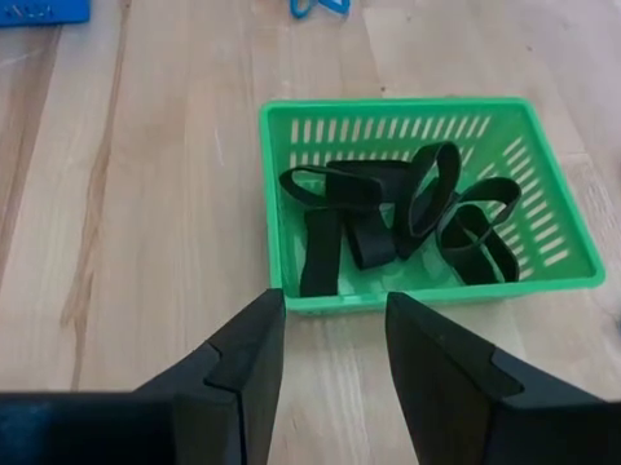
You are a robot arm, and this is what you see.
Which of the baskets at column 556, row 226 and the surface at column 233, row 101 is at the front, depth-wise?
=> the baskets at column 556, row 226
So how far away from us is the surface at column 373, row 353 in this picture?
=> 22.1 cm
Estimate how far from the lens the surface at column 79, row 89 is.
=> 28.2 cm
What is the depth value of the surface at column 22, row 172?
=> 24.9 cm
